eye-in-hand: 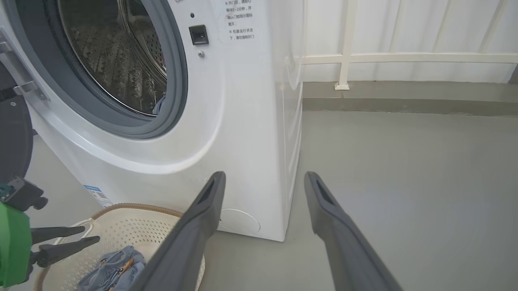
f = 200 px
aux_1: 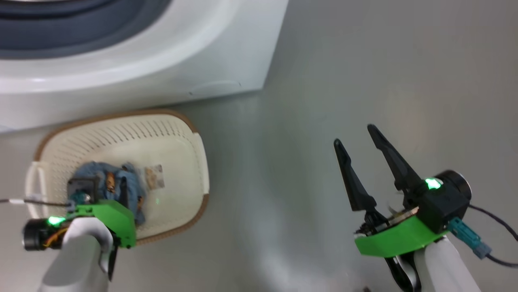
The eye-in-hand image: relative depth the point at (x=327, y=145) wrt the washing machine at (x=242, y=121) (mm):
501
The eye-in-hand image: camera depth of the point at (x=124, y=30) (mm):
568
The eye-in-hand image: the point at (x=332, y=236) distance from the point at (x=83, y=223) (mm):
539
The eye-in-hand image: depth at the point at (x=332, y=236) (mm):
71
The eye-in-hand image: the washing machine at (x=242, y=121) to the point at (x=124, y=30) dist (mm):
555
